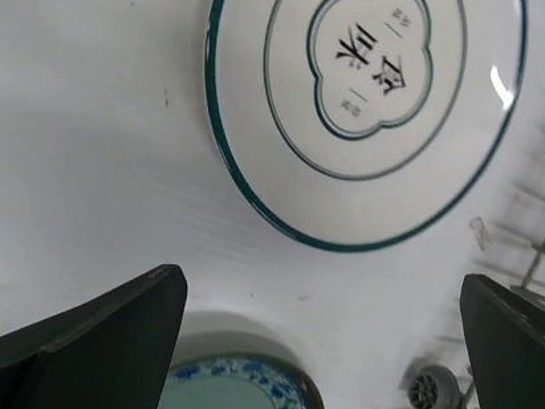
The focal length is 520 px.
Query: If the two vertical halves of the frame changed places, would the part of the dark-rimmed plate seen at (367, 64) be found to the left of the centre line?
Result: Yes
Query: Dragging the dark-rimmed plate seen at (367, 64) to the left in the image: away from the centre or toward the centre?
Result: Toward the centre
